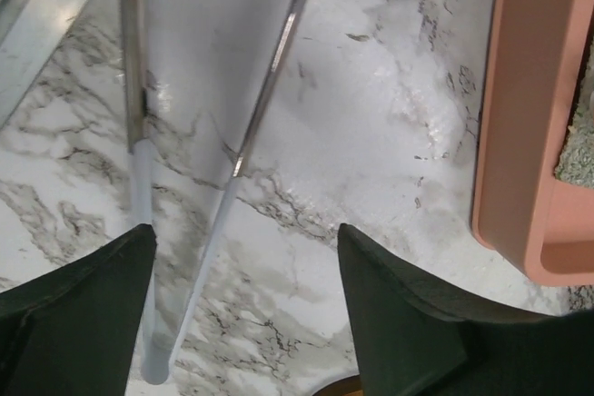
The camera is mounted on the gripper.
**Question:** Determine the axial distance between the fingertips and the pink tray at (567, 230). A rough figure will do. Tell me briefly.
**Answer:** Still 2 cm.

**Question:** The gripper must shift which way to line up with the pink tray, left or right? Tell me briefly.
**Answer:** That's right.

